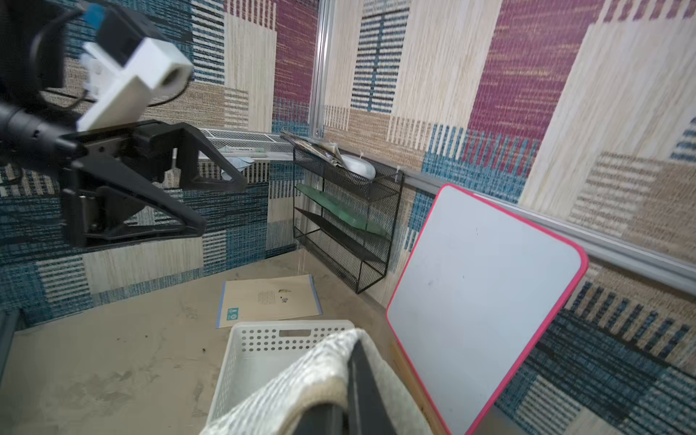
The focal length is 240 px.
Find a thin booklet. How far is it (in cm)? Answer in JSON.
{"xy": [269, 301], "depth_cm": 68.2}
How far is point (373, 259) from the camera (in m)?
0.705
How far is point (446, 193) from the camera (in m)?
0.511
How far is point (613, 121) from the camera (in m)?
0.363
